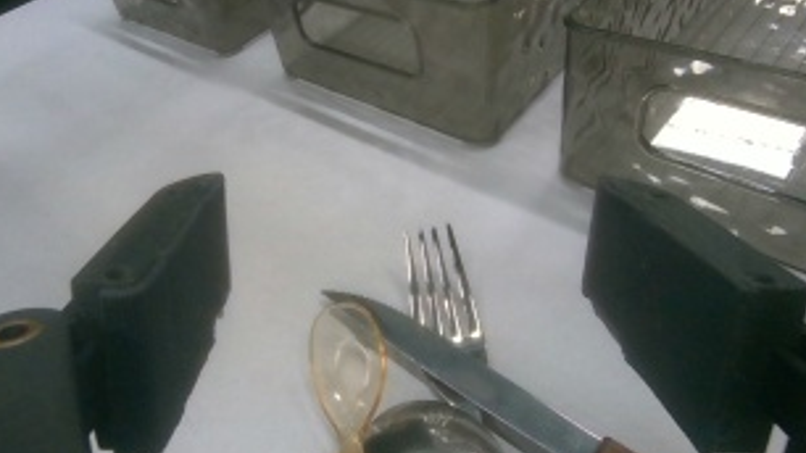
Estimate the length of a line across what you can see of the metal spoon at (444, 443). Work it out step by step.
True size ≈ 4.0 cm
Edge pixels: (364, 443), (496, 443)
Size in the image = 496 - 364 = 132 px
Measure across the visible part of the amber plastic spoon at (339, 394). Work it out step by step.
True size ≈ 2.1 cm
Edge pixels: (316, 394), (379, 395)
Size in the image = √((379 - 316)² + (395 - 394)²) = 63 px
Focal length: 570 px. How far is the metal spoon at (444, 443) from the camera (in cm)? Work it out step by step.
Depth = focal length · true size / size in the image = 570 · 4.0 / 132 = 17.3 cm
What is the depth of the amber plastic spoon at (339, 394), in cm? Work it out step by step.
Depth = focal length · true size / size in the image = 570 · 2.1 / 63 = 19.0 cm
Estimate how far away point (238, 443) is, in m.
0.191
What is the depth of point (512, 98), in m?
0.273
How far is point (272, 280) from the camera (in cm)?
24.0
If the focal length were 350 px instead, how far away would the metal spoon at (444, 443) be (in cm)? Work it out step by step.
Depth = focal length · true size / size in the image = 350 · 4.0 / 132 = 10.6 cm
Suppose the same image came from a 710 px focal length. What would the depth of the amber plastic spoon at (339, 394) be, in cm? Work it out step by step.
Depth = focal length · true size / size in the image = 710 · 2.1 / 63 = 23.7 cm
